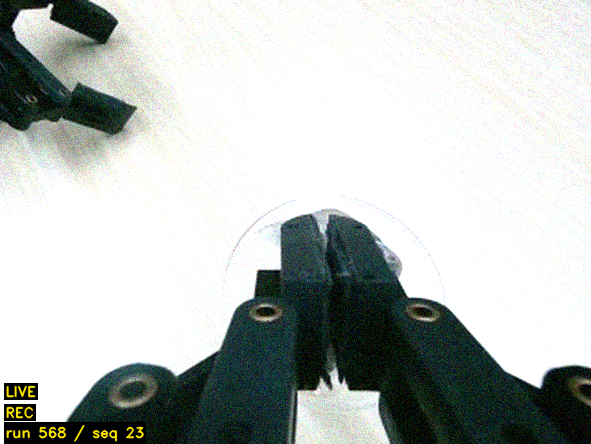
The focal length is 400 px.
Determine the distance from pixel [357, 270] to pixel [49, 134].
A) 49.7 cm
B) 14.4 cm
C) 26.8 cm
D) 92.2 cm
C)
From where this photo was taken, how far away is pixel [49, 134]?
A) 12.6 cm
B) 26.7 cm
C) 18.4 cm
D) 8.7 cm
B)
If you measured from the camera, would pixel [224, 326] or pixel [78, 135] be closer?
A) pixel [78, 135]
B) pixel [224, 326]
B)
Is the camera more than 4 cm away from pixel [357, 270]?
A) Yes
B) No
A)
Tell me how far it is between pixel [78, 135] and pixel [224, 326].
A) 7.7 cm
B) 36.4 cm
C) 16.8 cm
C)
